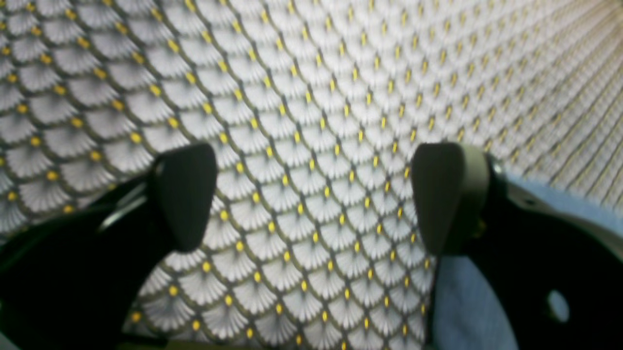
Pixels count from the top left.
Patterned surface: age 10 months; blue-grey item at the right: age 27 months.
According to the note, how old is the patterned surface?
The patterned surface is 10 months old.
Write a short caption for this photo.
Gripper above a fan-patterned surface
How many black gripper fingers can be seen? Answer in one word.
Two
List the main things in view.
Two black gripper fingers, patterned surface, blue-grey cloth-like item
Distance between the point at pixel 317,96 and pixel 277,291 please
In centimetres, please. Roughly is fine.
approx. 17 cm
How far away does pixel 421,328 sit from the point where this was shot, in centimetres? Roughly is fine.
approx. 24 cm
